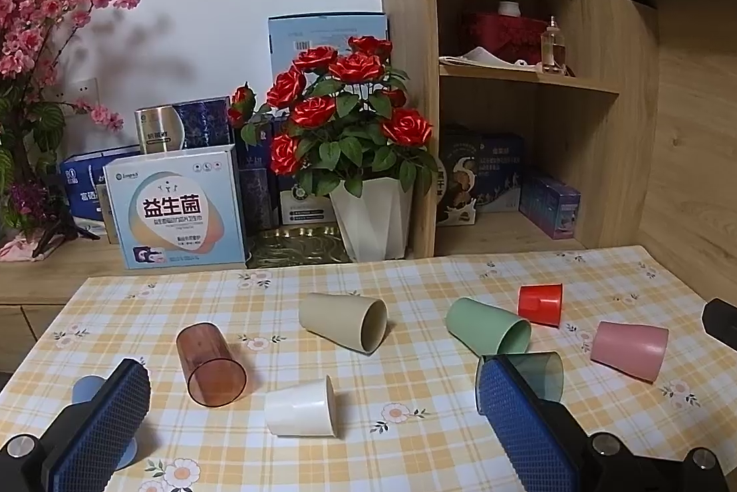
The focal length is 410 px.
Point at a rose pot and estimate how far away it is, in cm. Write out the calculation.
Pixel: (375, 222)
Opposite edges: (339, 224), (409, 215)
Size in pixels = sqrt((409 - 339)^2 + (224 - 215)^2) = 71 px
True size ≈ 13.1 cm
Distance from the camera = focal length * true size / size in pixels = 410 * 13.1 / 71 = 75.6 cm
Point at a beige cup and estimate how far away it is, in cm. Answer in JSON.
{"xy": [349, 321], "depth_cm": 49.8}
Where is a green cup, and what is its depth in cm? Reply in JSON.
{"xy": [489, 329], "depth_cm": 45.4}
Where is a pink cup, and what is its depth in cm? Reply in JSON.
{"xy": [626, 347], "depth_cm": 39.3}
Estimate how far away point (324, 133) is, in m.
0.611
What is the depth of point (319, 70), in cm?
62.3
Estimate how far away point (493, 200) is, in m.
0.991
